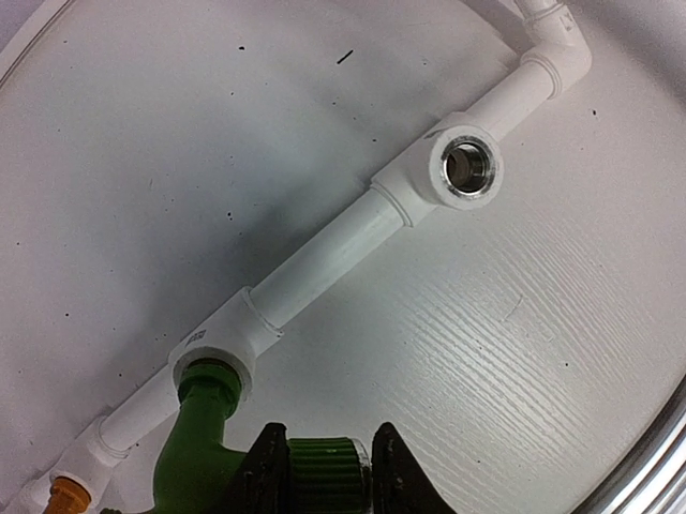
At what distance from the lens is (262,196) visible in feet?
0.711

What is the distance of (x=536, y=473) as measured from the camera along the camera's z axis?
0.585ft

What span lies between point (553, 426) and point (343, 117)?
0.234 meters

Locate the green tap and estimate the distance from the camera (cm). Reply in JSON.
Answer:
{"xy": [197, 450], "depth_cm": 10.1}

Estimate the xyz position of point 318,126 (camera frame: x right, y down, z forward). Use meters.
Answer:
(-0.009, -0.076, 0.216)

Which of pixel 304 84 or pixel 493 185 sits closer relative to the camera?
pixel 493 185

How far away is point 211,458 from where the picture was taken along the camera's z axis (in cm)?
9.8

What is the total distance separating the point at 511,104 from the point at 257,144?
0.154 metres

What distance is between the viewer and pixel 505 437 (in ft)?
0.605

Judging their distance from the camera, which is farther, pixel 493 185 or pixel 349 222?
pixel 349 222

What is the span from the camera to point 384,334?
200mm

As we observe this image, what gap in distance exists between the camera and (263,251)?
0.700ft

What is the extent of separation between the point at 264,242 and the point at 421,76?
144 mm

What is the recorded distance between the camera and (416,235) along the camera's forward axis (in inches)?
7.95

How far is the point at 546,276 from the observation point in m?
0.190

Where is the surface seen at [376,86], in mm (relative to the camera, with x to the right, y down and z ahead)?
(27, -103, 213)

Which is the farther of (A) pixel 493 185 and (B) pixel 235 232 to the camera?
(B) pixel 235 232

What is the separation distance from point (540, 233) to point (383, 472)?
173mm
